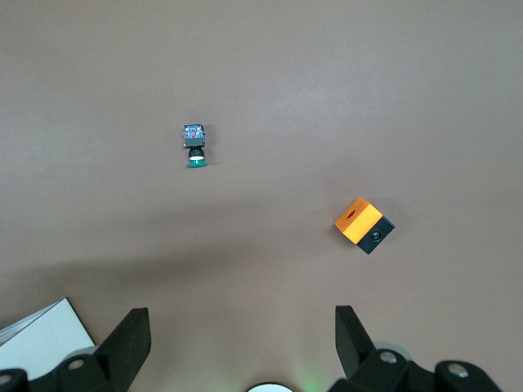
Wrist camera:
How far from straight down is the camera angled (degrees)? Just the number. 10
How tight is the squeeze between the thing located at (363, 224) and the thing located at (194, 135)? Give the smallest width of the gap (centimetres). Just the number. 27.0
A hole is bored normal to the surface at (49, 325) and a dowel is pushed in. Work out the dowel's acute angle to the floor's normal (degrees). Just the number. 89
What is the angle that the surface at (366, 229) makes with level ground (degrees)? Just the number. 1
